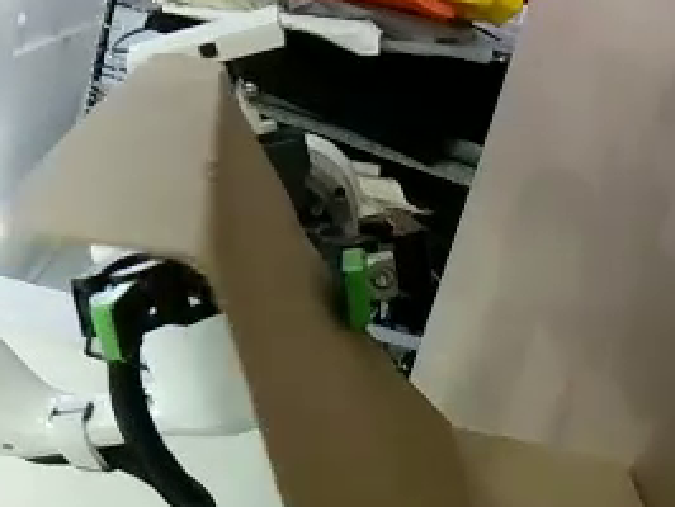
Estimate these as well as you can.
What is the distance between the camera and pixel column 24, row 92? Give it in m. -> Pixel column 24, row 92 sits about 4.978 metres away.
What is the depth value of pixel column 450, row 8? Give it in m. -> Estimated at 1.709 metres.
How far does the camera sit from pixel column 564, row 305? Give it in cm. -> Approximately 53.5 centimetres.
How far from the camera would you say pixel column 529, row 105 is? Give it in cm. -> That's 72.1 centimetres.
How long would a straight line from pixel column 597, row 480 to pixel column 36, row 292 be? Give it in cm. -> Best guess: 191.5 centimetres.
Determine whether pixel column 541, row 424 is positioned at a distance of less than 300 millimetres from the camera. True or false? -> False
